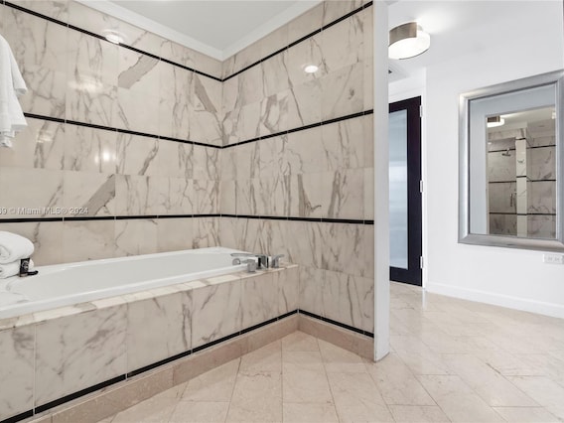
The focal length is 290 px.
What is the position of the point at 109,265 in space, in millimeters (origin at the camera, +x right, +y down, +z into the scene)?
(-1267, 398, 2119)

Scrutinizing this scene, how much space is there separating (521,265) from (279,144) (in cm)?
246

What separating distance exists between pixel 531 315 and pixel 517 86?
6.74 ft

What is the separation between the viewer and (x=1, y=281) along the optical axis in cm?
153

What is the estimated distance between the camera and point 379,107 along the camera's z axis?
186 centimetres

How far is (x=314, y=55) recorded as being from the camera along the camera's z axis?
217 cm

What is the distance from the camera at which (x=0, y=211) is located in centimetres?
180

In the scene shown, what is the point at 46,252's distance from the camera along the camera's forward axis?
1961 mm

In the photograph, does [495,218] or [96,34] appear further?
[495,218]

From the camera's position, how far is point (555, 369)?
1.68m

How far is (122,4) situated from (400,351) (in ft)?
10.7

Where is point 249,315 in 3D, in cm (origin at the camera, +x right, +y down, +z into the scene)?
(-21, 67, 187)

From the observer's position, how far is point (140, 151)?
2411 mm

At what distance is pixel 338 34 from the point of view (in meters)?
2.03

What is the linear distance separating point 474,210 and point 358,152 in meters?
1.84

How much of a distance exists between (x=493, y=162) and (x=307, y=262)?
7.13 feet

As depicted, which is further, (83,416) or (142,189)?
(142,189)

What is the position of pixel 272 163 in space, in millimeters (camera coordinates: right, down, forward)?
(-82, -407, 2460)

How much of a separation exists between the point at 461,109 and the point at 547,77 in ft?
2.21

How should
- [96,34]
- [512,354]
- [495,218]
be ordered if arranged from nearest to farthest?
[512,354]
[96,34]
[495,218]

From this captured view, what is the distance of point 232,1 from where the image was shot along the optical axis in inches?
88.8

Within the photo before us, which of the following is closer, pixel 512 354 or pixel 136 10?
pixel 512 354

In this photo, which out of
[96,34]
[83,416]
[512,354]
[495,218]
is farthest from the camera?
[495,218]
